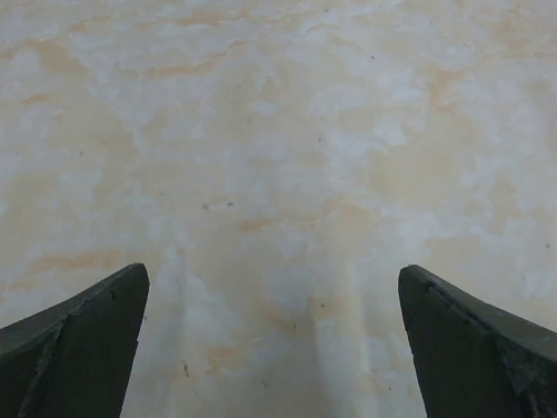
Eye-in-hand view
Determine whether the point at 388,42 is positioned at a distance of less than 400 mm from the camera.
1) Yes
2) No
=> 1)
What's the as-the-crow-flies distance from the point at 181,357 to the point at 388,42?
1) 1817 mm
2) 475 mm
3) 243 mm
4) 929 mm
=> 3)
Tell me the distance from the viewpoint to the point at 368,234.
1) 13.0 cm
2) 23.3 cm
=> 2)
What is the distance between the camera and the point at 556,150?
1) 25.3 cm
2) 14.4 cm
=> 1)
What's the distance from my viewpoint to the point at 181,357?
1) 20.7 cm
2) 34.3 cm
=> 1)
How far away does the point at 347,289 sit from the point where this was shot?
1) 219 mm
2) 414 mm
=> 1)
